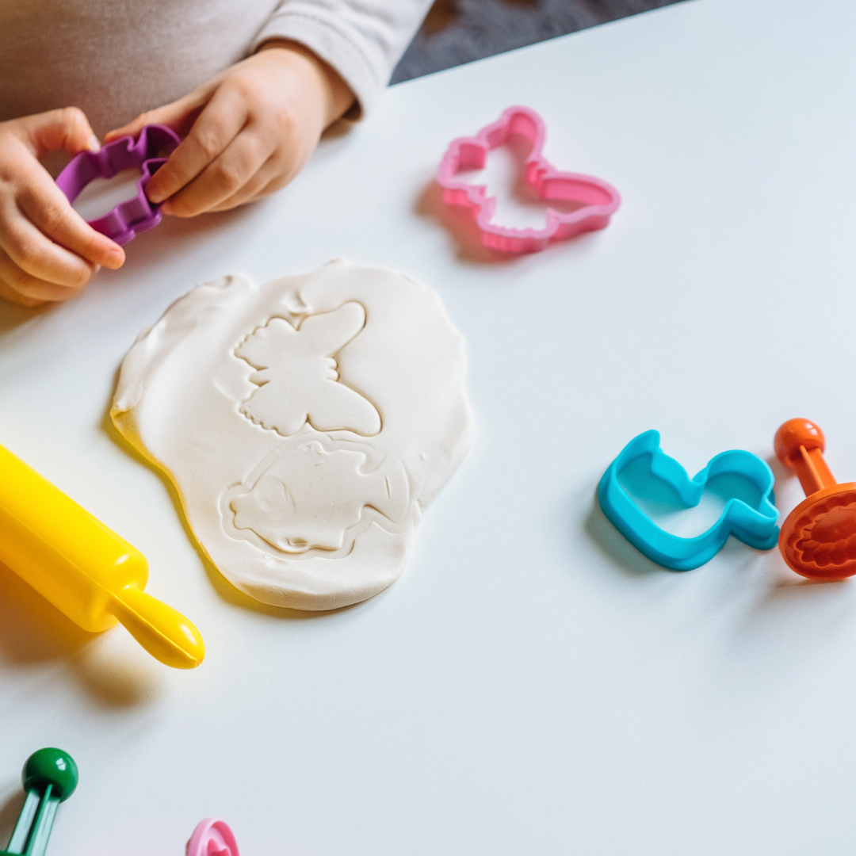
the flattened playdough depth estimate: 47 cm
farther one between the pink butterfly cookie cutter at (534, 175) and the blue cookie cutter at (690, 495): the pink butterfly cookie cutter
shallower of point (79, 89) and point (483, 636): point (483, 636)
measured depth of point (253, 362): 48 cm
